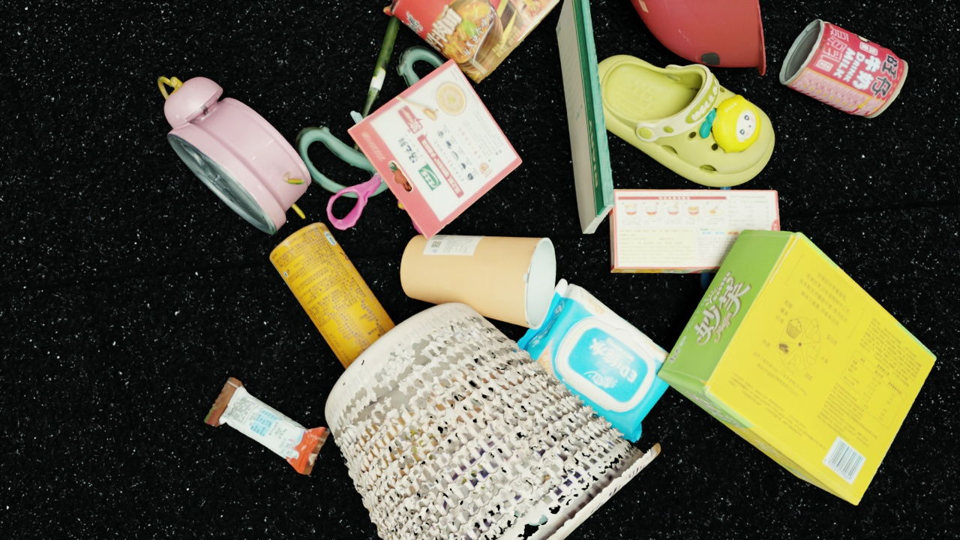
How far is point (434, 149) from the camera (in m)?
0.587
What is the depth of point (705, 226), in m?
0.639
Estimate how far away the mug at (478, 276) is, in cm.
60.2
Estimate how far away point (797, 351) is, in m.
0.571
